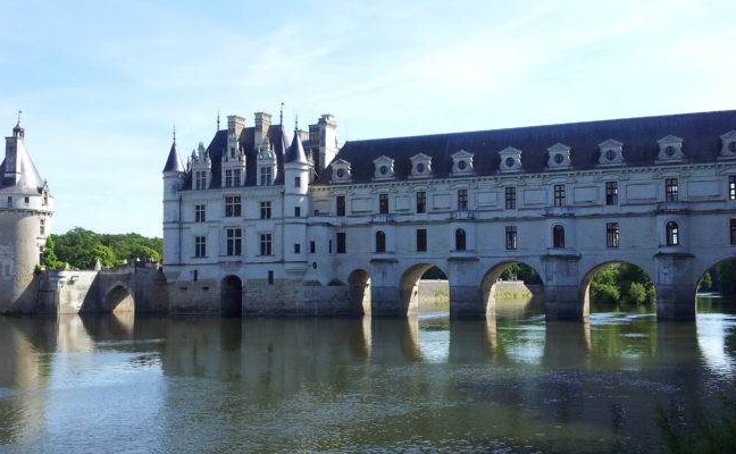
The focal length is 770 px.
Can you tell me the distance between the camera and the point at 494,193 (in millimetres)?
48530

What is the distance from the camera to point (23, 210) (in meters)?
61.8

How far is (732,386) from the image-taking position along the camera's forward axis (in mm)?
19244

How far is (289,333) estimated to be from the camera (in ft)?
133

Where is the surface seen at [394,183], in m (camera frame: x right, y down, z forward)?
(1.80, -2.94, 51.50)

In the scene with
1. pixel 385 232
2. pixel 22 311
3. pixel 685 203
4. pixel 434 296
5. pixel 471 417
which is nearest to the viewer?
pixel 471 417

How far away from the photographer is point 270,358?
2890 centimetres

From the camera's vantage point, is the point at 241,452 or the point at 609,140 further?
the point at 609,140

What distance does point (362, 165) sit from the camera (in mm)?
54426

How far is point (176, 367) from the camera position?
26560 mm

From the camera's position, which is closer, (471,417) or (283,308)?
(471,417)

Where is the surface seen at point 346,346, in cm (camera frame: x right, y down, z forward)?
(-89, 509, 3252)

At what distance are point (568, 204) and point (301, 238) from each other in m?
18.2

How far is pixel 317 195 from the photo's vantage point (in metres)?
54.4

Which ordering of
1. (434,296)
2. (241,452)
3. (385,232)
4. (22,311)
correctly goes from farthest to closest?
(434,296), (22,311), (385,232), (241,452)

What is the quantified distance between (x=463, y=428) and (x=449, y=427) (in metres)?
0.32

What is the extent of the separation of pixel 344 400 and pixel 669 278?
95.3 ft

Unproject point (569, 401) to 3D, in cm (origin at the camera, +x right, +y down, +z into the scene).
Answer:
(481, 416, 1809)

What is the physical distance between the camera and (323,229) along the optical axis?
5283 centimetres

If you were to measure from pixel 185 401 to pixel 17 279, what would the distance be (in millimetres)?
47733

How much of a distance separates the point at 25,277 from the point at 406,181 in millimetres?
32167

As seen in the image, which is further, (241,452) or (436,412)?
(436,412)

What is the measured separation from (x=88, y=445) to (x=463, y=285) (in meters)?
35.5
